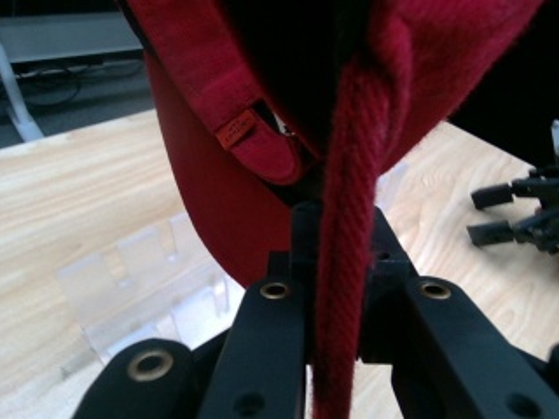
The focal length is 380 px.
The red cloth at pixel column 345, row 219: more than 3 centimetres from the lens or not? yes
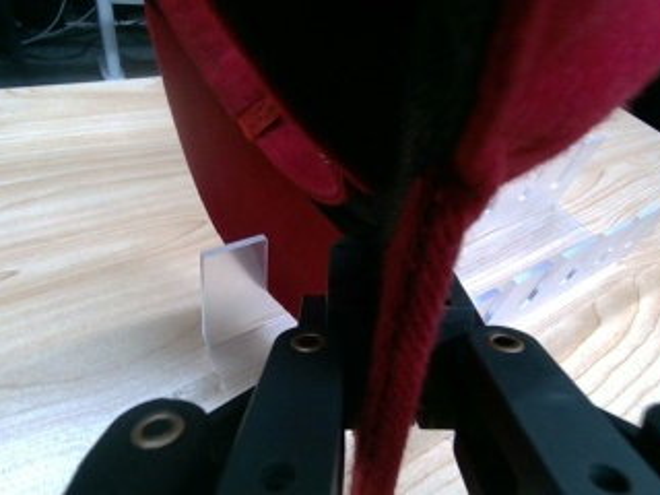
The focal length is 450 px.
The spot at column 38, row 62: more than 82 centimetres from the lens or not? yes
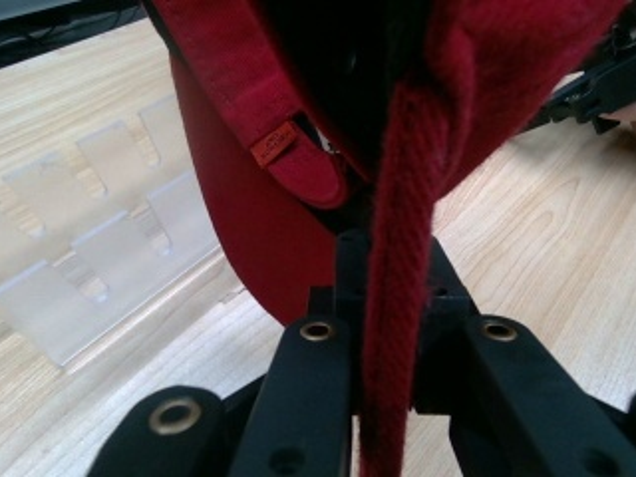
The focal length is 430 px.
The spot at column 398, row 320: more than 10 centimetres from the lens or not? no
